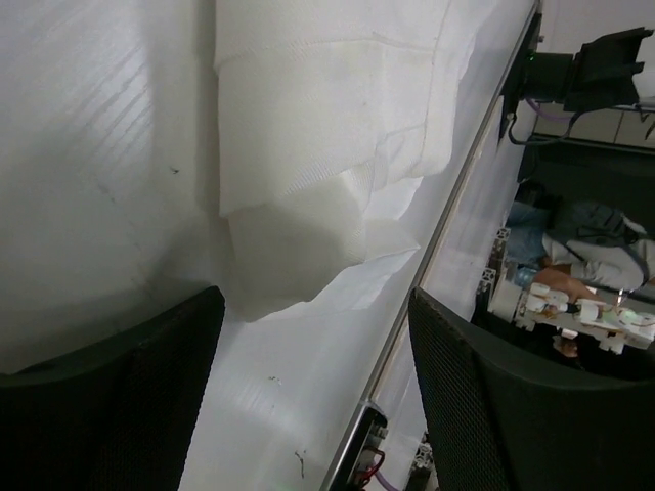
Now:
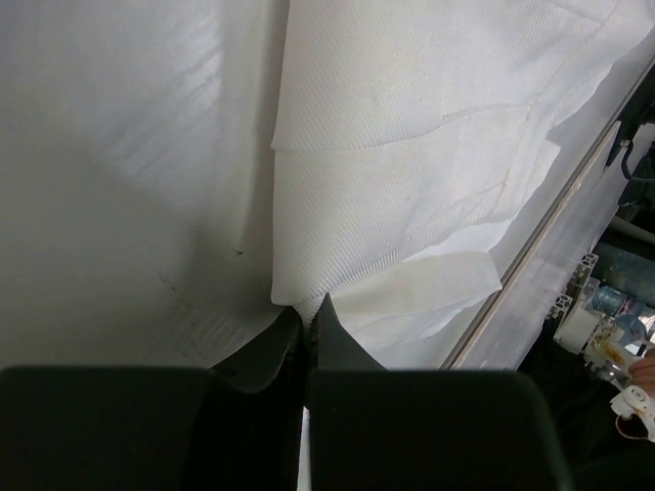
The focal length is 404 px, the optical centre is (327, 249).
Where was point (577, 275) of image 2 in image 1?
[496, 250]
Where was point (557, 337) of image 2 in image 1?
[490, 309]
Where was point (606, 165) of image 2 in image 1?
[499, 137]
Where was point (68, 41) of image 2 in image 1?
out of view
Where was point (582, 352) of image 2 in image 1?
[514, 320]
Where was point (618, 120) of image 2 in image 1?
[501, 94]
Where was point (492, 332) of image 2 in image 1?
hidden
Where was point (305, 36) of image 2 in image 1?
out of view
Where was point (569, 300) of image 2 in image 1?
[493, 272]
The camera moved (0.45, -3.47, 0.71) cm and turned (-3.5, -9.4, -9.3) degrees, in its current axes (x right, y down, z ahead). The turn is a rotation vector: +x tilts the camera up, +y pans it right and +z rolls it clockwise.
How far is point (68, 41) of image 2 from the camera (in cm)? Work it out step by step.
Same point in image 1: out of view, so can't triangulate
Estimated depth ≈ 6.5 cm
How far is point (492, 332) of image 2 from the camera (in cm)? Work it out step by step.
Same point in image 1: hidden, so can't triangulate
Estimated depth ≈ 45.0 cm
